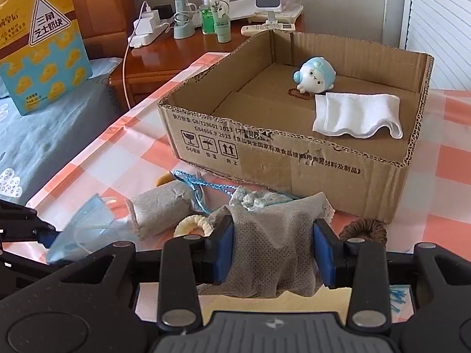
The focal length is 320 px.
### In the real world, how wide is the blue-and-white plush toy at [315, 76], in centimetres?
Approximately 5.2 cm

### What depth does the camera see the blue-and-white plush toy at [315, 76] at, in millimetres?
Approximately 399 mm

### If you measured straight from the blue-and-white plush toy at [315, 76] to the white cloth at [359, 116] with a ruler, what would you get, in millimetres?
Approximately 77 mm

